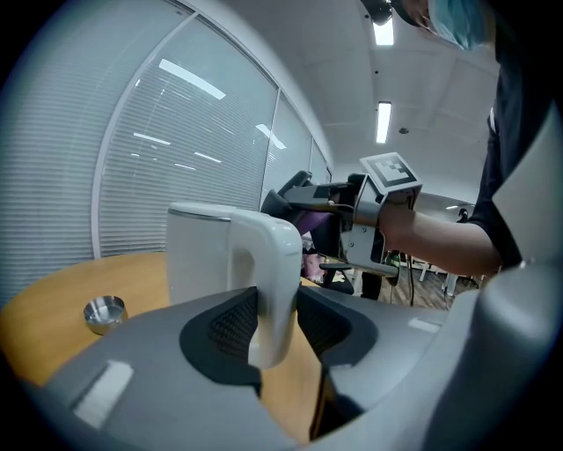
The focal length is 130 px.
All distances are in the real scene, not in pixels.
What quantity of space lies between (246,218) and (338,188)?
12.3cm

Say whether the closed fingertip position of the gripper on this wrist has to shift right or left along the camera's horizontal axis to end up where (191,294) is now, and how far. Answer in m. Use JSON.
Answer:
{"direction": "left", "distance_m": 0.101}

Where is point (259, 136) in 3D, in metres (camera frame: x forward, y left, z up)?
(1.022, 0.178, 0.752)

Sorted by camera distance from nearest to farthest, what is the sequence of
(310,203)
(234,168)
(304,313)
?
(304,313)
(310,203)
(234,168)

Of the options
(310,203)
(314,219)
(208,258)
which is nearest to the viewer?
(208,258)

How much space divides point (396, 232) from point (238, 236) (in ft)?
0.56

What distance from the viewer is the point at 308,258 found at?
1228 millimetres

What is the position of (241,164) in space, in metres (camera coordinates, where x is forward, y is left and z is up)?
(0.933, 0.289, 0.451)

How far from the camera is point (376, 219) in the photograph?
0.408 ft

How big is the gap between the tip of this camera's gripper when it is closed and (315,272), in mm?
1217

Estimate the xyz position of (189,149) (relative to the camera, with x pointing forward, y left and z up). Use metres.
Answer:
(0.600, 0.503, 0.417)

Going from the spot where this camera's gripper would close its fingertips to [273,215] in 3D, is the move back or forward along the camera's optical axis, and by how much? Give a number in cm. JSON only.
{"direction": "forward", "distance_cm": 10.3}

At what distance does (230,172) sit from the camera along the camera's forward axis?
87.0cm

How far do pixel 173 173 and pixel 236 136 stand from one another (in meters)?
0.52

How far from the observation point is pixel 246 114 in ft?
2.82

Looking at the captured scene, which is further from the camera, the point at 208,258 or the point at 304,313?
the point at 208,258

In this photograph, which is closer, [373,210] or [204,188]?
[373,210]

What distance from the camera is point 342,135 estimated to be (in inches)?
121.35

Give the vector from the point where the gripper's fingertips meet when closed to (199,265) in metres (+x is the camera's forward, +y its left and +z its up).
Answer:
(0.002, 0.084, 0.014)

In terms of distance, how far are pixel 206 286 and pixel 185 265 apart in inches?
1.19

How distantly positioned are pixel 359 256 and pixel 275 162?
1.33m

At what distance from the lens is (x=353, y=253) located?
5.32 inches

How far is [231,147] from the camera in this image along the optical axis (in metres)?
0.83

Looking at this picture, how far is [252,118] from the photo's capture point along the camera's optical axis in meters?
0.92

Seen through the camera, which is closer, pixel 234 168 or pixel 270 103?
pixel 234 168

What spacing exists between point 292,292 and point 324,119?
3.65 m

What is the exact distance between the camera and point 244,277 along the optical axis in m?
0.11
